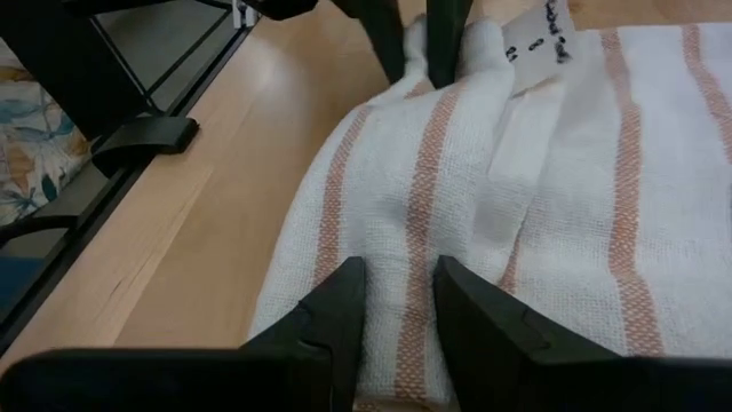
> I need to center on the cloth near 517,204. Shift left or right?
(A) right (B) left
A
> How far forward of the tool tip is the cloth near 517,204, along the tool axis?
14 mm.
